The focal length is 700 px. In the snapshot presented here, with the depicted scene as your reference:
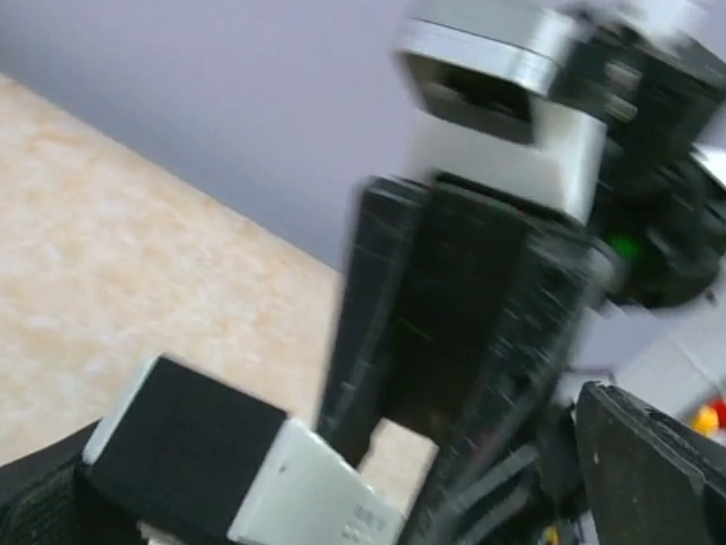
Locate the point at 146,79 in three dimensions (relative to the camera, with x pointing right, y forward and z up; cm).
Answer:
(-25.4, 83.6, 22.6)

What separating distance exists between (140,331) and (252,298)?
5.62 inches

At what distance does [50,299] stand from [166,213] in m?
0.20

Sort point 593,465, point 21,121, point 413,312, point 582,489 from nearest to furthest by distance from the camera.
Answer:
point 593,465 < point 413,312 < point 582,489 < point 21,121

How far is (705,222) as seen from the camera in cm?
31.2

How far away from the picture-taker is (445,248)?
0.23m

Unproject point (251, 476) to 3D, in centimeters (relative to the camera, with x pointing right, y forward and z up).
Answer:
(-1.6, 9.8, -2.9)

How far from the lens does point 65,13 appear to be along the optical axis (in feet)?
2.68

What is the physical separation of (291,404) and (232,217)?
0.878 feet

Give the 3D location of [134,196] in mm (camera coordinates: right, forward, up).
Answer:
(-245, 756, 80)

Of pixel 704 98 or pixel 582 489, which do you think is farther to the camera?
pixel 582 489

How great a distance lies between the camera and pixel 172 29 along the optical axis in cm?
80.1

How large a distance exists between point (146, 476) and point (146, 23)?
2.621 feet

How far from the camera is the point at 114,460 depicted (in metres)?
0.10

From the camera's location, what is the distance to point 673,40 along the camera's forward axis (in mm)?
256

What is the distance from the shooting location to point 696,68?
9.71 inches

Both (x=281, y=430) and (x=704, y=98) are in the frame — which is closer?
(x=281, y=430)

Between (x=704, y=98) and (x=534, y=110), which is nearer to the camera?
(x=534, y=110)

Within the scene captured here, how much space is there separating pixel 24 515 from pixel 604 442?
0.10 metres

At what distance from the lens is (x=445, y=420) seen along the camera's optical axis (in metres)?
0.26

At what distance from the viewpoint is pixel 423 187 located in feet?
0.75

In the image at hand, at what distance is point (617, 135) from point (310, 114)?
1.972 ft

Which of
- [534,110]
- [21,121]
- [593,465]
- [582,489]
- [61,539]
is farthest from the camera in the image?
[21,121]
